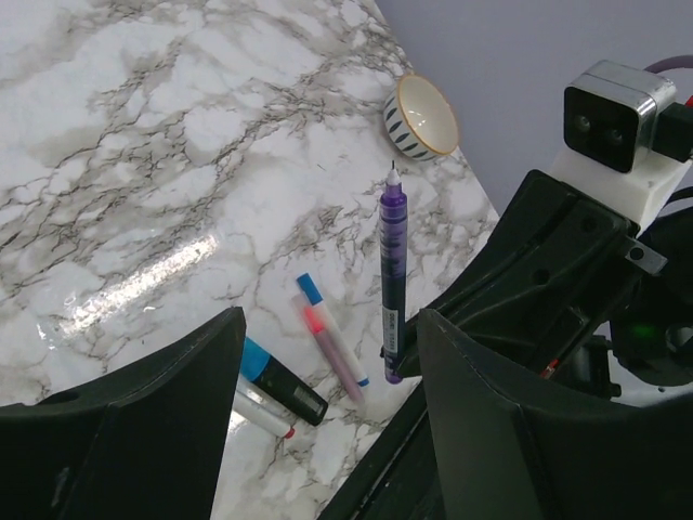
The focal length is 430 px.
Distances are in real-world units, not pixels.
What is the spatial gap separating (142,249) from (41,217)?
0.220 ft

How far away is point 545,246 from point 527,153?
520mm

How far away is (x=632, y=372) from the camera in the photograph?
0.30 m

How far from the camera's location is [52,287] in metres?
0.28

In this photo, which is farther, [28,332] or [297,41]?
[297,41]

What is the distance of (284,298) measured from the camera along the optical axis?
1.281ft

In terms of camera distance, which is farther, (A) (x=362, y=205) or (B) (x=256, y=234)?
(A) (x=362, y=205)

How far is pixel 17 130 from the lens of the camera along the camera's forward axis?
0.967 feet

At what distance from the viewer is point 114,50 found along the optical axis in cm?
35.7

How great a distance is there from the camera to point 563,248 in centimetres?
20.1

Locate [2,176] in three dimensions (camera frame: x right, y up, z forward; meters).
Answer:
(-0.233, 0.060, 0.281)

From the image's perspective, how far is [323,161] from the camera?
47.3 centimetres

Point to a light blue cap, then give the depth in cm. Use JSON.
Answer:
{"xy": [257, 361], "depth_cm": 33.8}

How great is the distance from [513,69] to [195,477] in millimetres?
680

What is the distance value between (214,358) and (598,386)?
0.41 metres

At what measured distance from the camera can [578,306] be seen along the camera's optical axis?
0.711 feet

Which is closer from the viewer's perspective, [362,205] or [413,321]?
[413,321]

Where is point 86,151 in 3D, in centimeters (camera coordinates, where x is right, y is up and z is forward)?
(-20.0, 8.7, 31.9)
